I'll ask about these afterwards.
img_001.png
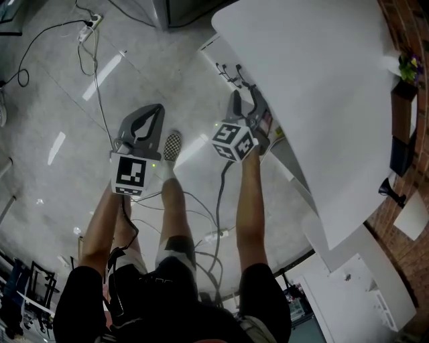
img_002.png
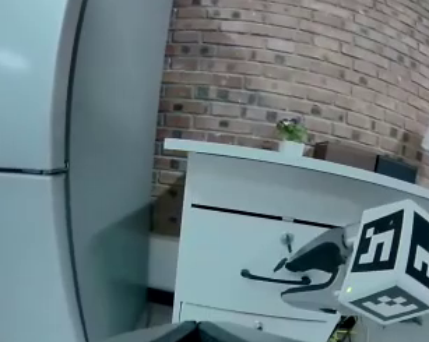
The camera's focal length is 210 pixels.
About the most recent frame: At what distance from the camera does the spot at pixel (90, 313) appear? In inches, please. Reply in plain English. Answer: I'd estimate 14.6 in.
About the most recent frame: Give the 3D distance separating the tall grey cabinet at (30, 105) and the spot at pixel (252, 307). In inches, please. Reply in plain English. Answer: ~19.8 in
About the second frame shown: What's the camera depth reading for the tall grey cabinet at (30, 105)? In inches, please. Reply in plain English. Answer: I'd say 10.2 in.
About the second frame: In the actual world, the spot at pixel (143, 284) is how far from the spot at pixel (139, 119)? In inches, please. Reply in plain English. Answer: Roughly 26.9 in in a straight line.
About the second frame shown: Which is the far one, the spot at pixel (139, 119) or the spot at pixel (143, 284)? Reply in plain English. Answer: The spot at pixel (143, 284) is farther.
